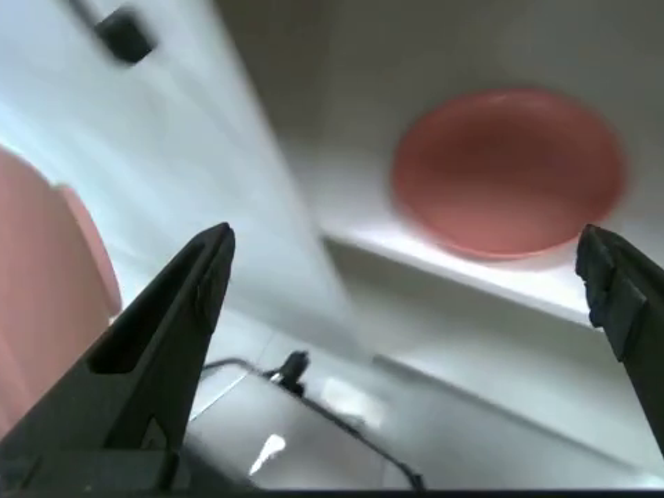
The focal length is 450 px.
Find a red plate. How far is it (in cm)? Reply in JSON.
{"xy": [511, 169], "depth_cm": 35.3}
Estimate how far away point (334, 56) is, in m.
0.460
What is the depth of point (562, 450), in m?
0.577
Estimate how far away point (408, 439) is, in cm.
63.3
